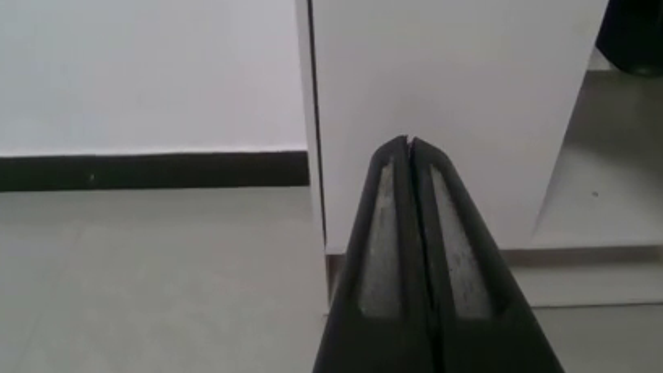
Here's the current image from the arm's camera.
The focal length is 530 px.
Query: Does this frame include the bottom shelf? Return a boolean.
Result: True
